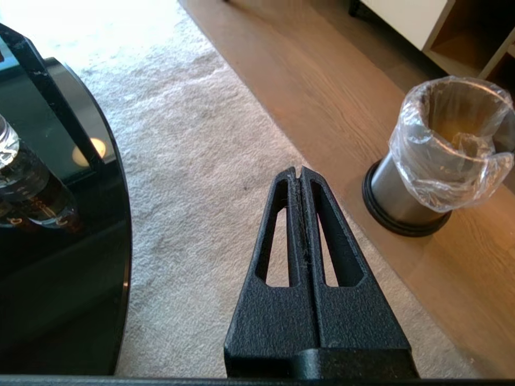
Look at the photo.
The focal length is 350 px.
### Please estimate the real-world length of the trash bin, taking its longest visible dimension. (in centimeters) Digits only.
36.5

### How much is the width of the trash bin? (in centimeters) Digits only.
19.5

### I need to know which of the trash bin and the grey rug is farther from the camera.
grey rug

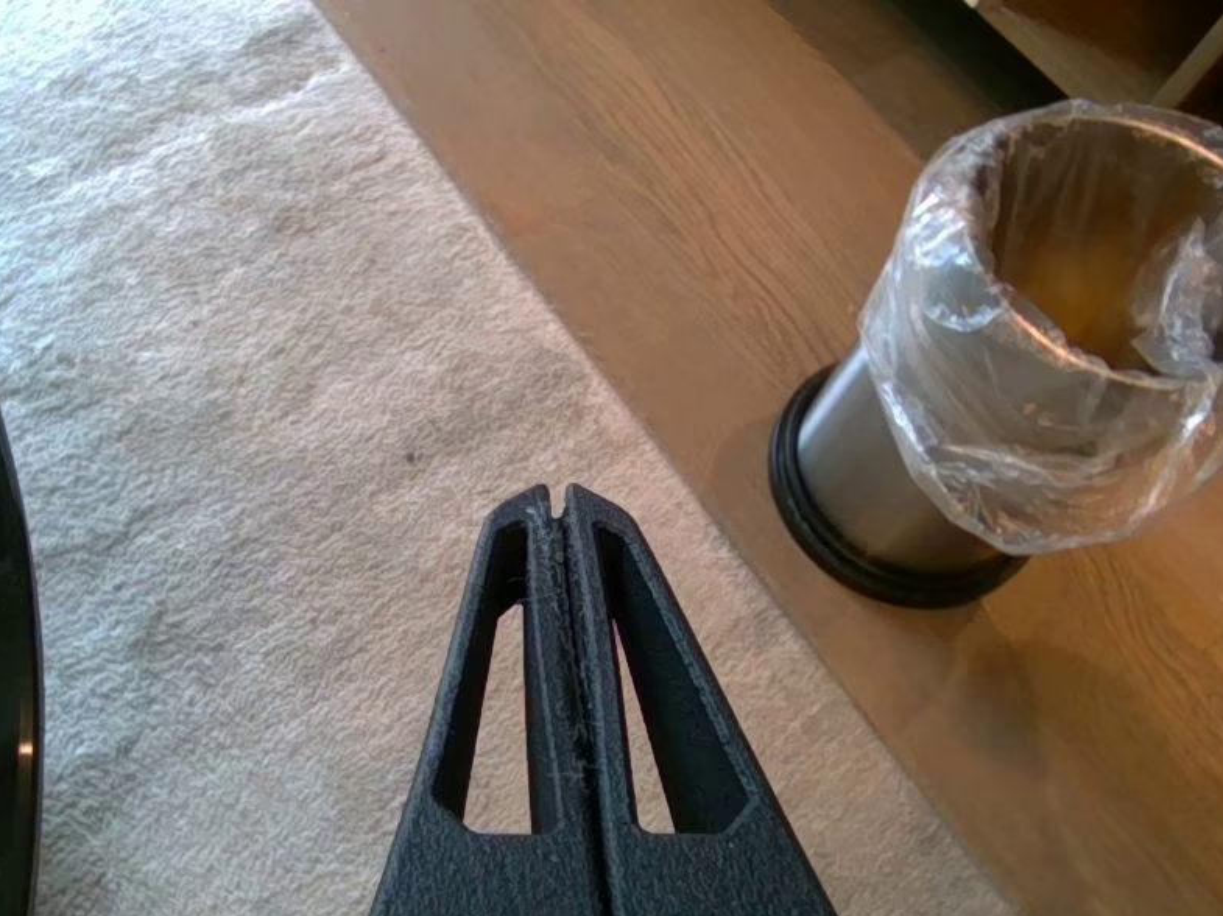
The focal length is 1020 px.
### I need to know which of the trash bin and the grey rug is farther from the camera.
grey rug

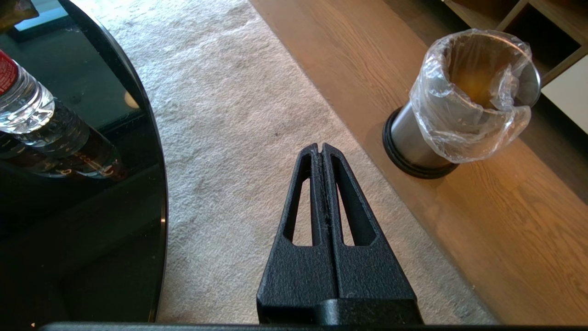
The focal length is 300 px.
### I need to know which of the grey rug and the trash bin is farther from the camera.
grey rug

